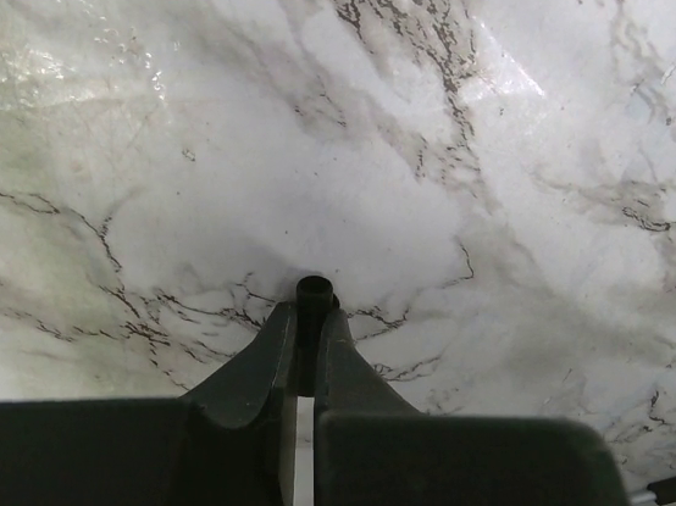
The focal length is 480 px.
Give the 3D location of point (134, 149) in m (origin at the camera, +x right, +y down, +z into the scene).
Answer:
(-0.050, -0.026, 0.117)

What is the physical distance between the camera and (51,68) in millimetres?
105

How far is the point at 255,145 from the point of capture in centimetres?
12.2

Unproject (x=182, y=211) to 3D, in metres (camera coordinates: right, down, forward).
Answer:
(-0.042, -0.011, 0.128)

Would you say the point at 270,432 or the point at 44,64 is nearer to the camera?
the point at 270,432

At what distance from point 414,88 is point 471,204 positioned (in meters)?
0.039

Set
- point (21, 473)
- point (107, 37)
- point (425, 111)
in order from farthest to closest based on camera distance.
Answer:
point (425, 111) → point (107, 37) → point (21, 473)

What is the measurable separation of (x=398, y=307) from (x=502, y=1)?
91mm

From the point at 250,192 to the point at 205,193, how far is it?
12mm

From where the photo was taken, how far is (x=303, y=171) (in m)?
0.127

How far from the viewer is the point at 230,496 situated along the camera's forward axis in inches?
2.22

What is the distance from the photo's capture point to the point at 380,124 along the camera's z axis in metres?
0.124

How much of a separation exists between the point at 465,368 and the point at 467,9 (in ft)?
0.396

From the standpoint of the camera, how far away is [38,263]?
0.423ft

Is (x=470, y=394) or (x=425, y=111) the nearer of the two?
(x=425, y=111)

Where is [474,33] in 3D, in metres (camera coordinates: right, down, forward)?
(0.033, -0.053, 0.116)

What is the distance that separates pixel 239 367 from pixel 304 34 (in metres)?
0.076

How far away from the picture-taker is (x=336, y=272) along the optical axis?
0.146 meters

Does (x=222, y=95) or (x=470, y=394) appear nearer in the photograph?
(x=222, y=95)

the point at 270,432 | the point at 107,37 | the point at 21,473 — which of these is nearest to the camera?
the point at 21,473

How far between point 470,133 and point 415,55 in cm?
2.6

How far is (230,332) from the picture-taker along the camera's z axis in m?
0.151

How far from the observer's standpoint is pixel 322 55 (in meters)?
0.113
